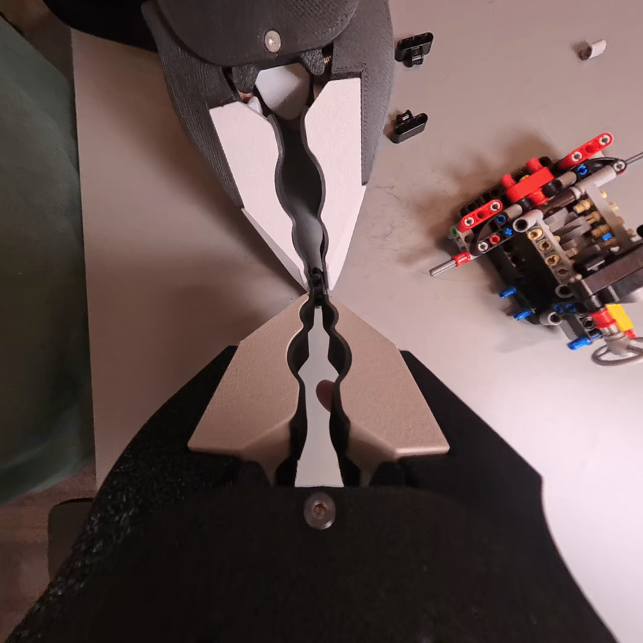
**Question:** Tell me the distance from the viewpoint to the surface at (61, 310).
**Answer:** Approximately 18.6 centimeters.

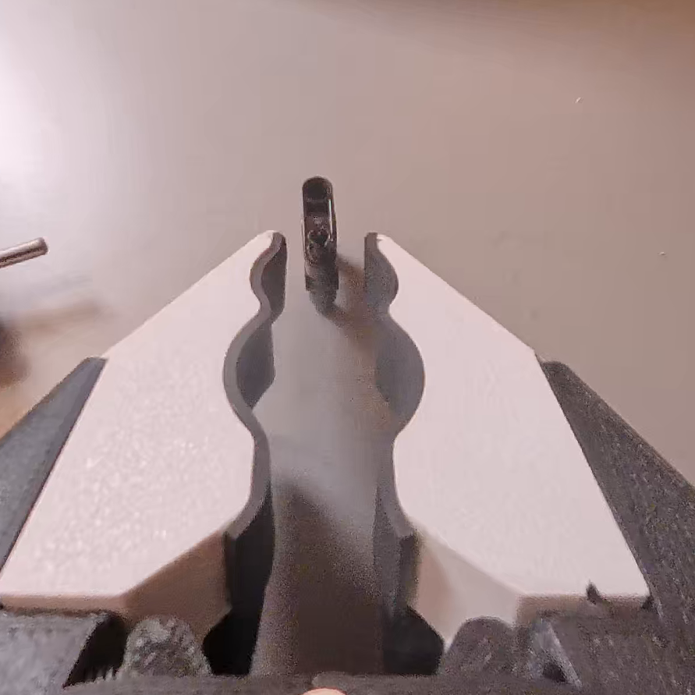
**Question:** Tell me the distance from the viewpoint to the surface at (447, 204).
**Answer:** Approximately 17.7 centimeters.

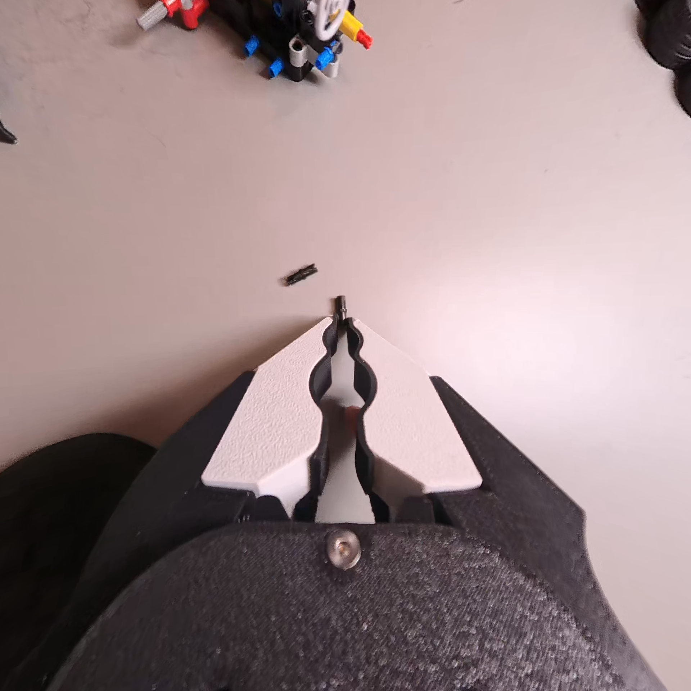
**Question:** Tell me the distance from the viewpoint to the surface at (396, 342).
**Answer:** Approximately 16.0 centimeters.

